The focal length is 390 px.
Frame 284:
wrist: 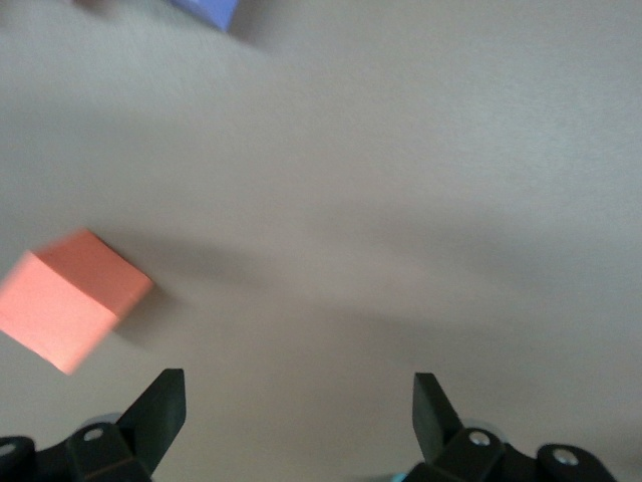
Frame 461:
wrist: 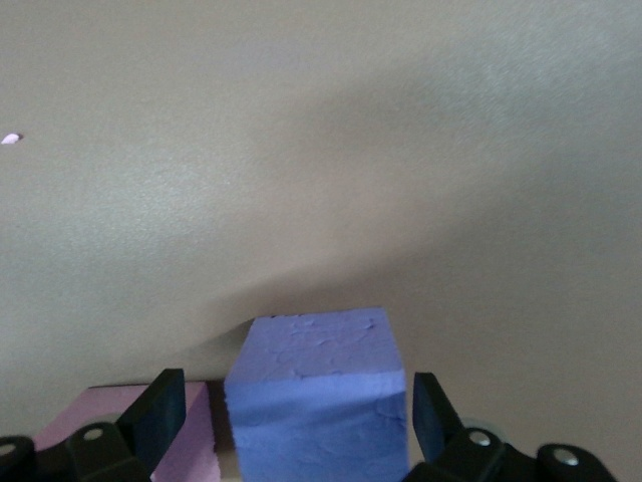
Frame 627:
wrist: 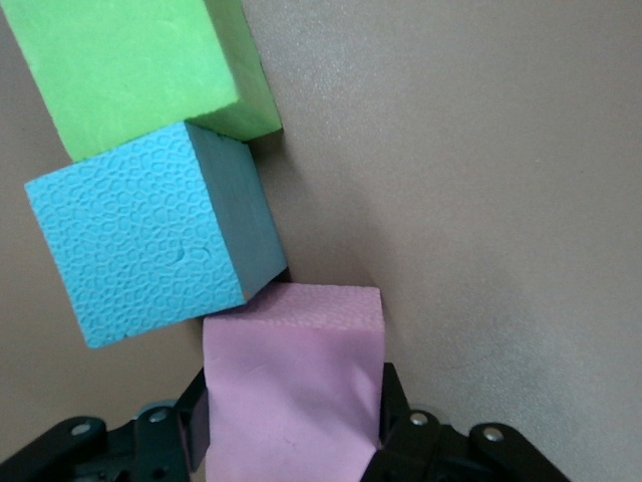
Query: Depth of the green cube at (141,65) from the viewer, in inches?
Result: Approx. 4.6 inches.
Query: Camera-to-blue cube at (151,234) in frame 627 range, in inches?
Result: Approx. 4.8 inches.
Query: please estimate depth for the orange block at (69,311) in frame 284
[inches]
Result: Approx. 9.5 inches.
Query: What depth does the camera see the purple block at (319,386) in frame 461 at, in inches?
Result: Approx. 5.2 inches.
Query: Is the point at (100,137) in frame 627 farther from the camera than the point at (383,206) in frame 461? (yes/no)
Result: No.
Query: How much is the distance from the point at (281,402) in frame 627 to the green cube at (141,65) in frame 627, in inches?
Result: Approx. 4.4 inches.
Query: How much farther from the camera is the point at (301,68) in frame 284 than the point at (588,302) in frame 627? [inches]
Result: 3.6 inches.
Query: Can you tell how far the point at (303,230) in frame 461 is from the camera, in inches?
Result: Approx. 7.1 inches.
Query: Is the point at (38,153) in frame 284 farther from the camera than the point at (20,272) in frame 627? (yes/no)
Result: Yes.
